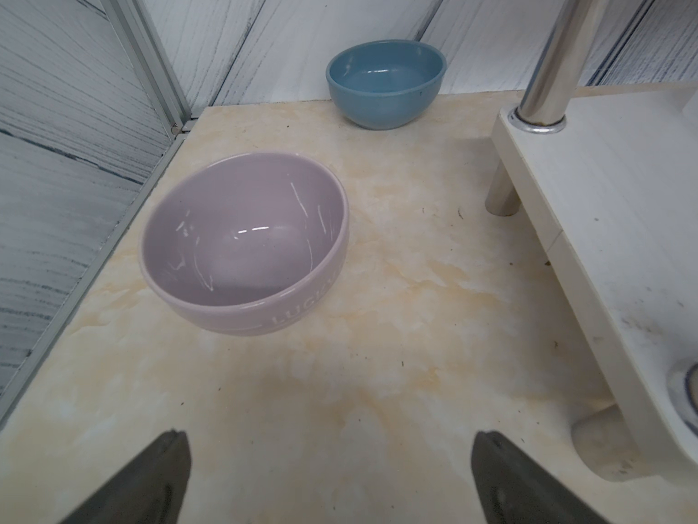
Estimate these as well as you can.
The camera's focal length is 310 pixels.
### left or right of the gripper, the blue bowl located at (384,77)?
Right

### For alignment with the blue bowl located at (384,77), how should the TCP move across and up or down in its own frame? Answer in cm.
Right by 7.3 centimeters and up by 11.0 centimeters

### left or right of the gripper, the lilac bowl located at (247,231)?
Left

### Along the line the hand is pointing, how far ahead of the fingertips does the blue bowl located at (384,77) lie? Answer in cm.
33.6 centimeters

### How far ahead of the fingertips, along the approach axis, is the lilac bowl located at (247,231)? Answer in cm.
13.6 centimeters

